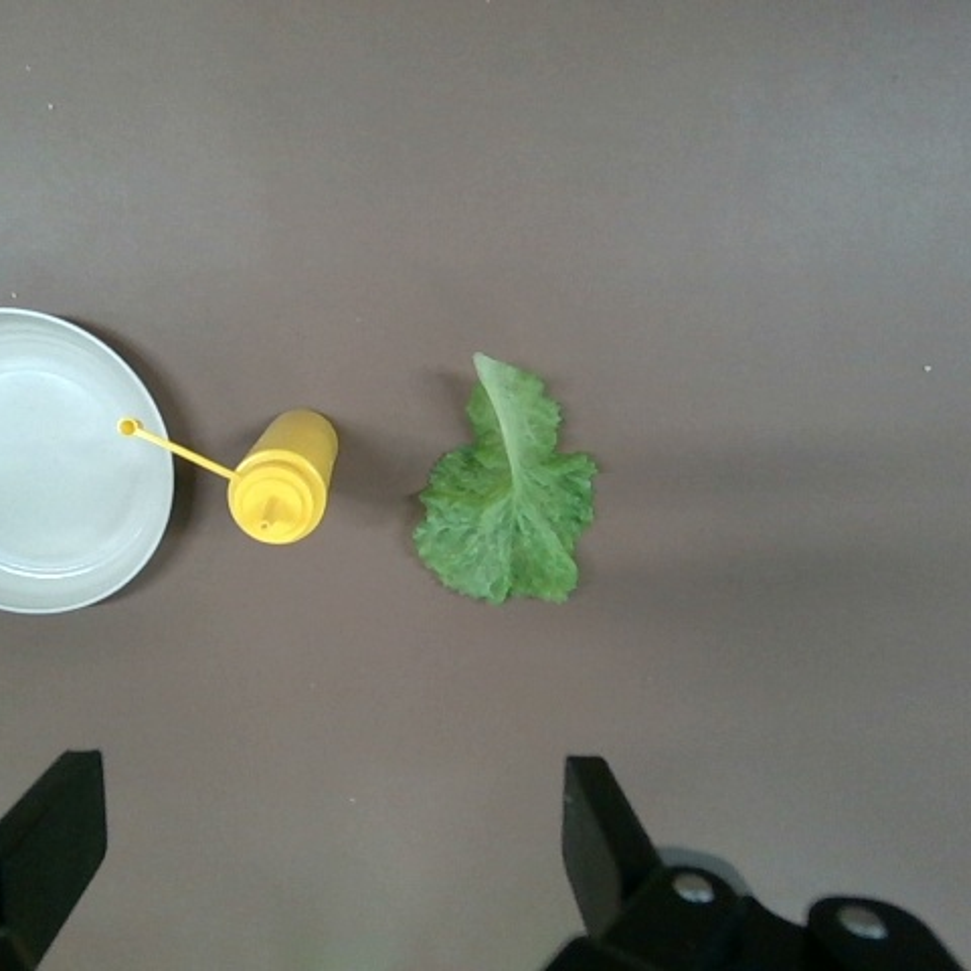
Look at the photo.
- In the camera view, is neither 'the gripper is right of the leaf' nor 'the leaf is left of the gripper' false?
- No.
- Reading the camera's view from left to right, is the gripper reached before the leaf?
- Yes.
